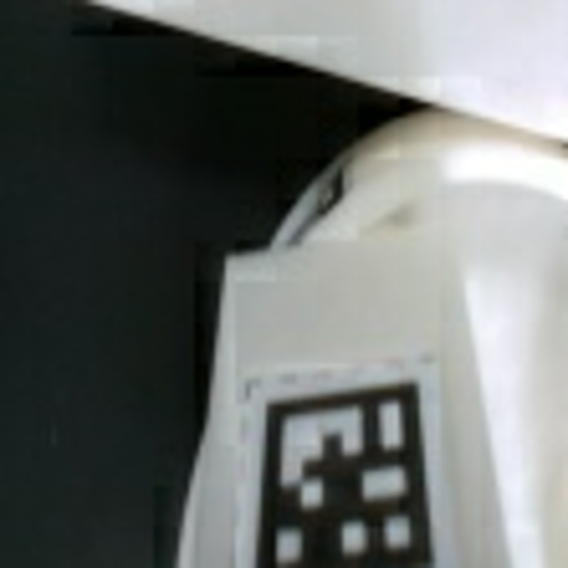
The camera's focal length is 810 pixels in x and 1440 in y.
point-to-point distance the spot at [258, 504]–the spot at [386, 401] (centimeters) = 1.8
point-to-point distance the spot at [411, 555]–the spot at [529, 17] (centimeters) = 5.6
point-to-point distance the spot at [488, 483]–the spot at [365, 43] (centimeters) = 4.7
